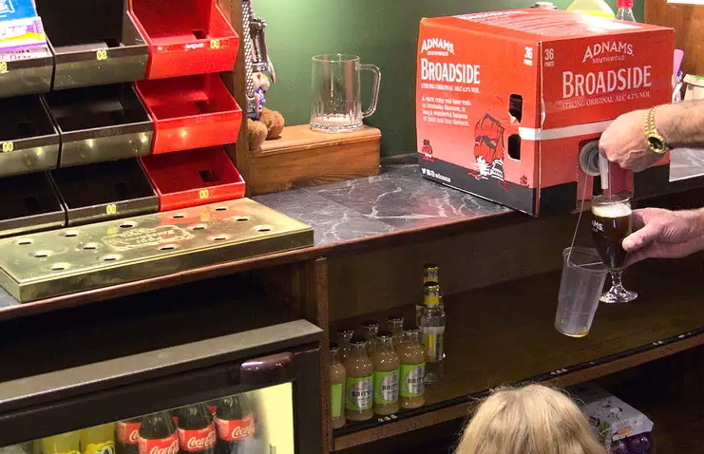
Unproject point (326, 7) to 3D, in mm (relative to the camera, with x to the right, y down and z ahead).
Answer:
(-60, -522, 3047)

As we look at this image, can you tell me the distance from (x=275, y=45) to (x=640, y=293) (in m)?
1.20

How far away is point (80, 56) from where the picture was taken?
245 cm

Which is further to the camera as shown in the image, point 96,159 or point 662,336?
point 662,336

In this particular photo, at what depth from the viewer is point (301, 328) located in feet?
7.85

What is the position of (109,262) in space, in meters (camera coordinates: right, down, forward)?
(-0.41, 0.06, 2.26)

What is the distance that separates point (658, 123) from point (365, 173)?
2.46 ft

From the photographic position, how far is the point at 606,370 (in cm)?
294

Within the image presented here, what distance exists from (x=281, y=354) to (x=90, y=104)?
26.4 inches

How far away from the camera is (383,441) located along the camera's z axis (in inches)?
131

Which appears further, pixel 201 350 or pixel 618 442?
pixel 618 442

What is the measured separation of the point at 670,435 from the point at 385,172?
1.08m

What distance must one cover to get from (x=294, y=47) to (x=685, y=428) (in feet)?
4.79

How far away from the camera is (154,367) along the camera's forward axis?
7.35 feet

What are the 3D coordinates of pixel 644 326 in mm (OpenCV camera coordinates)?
(724, 247, 3145)

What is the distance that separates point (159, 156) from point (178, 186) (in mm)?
86

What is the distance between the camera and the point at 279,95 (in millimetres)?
3033

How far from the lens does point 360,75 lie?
3.08 metres

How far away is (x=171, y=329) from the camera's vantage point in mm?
2429

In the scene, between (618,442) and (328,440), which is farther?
(618,442)

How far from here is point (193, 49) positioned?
2543 millimetres
